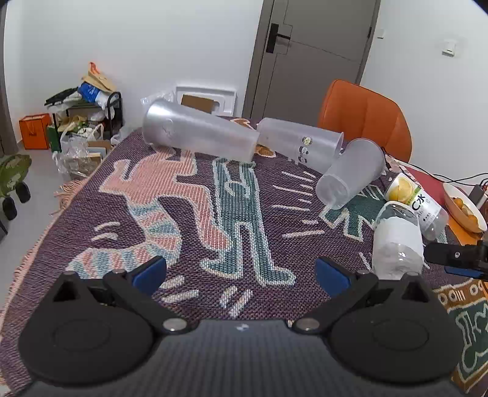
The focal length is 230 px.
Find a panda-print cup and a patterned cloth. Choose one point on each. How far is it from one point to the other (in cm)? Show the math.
Panda-print cup: at (300, 143), depth ≈ 35.0 cm
Patterned cloth: at (183, 213), depth ≈ 25.3 cm
Gap across the image ≈ 19.5 cm
Depth gap = 35.0 − 25.3 = 9.7 cm
Distance = √(gap across the image² + depth gap²) = √(19.5² + 9.7²) = 21.8 cm
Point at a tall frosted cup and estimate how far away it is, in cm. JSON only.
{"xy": [198, 134], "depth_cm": 33.1}
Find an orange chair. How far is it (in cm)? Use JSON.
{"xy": [363, 118], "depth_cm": 75.2}
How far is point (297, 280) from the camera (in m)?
0.213
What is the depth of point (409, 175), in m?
0.465
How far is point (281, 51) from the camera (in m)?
1.304
